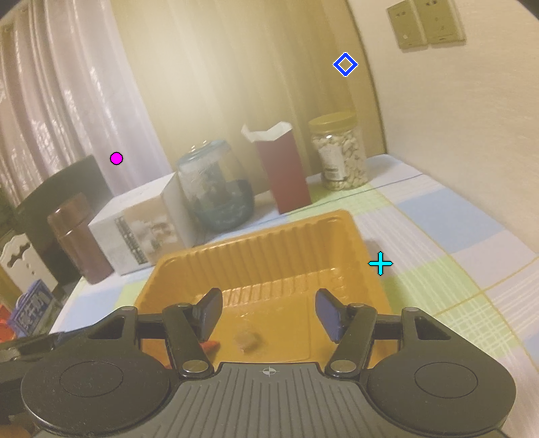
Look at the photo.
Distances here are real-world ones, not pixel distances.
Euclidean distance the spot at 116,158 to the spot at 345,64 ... 135.1cm
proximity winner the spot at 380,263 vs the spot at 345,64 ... the spot at 380,263
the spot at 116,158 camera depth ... 126.1cm
